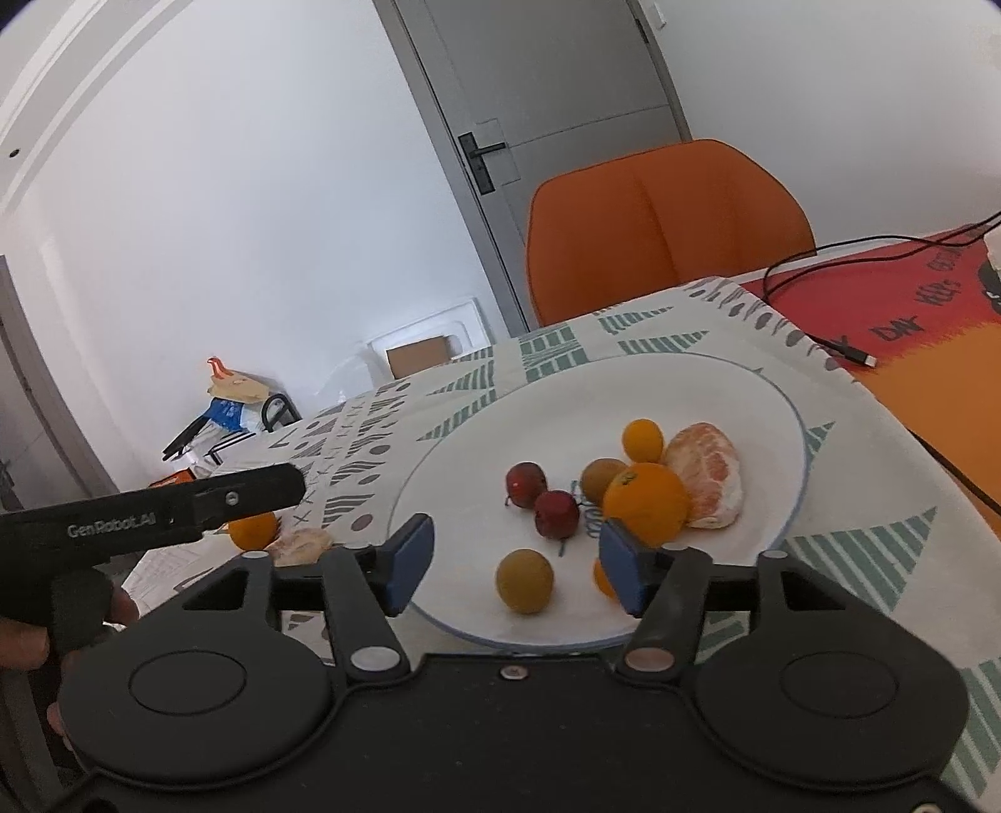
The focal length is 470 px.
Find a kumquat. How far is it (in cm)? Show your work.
Position in the image: (643, 439)
Edge pixels: (621, 440), (664, 441)
Apparent span = √((664 − 621)² + (441 − 440)²) = 43 px
True span ≈ 2.3 cm
Distance from the camera = focal length × true span ÷ apparent span = 470 × 2.3 ÷ 43 = 25.1 cm
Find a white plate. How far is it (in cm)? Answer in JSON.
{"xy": [751, 401], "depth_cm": 21.4}
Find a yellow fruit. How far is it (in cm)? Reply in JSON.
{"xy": [524, 580], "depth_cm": 18.3}
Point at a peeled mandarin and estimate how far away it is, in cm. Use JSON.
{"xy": [707, 476], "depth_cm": 19.4}
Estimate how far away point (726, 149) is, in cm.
63.4
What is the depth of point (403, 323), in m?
1.738
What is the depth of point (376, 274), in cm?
165.0
